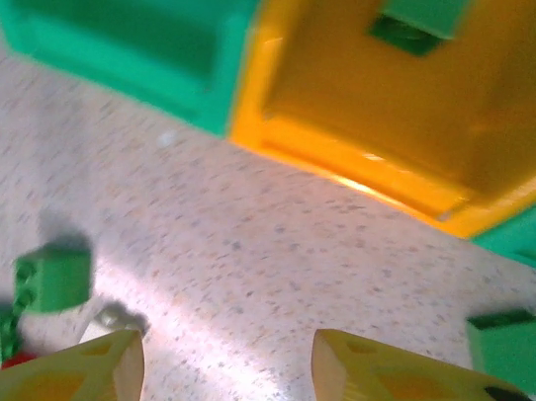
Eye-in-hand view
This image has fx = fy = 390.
If the image were mirrored left to right before planning, on which side, right or left, would the green brick at <53, 276> appear?
Answer:
Right
To get the green brick at <53, 276> out of the picture by the shortest sideways route, do I slide it left or right?
Answer:
Left
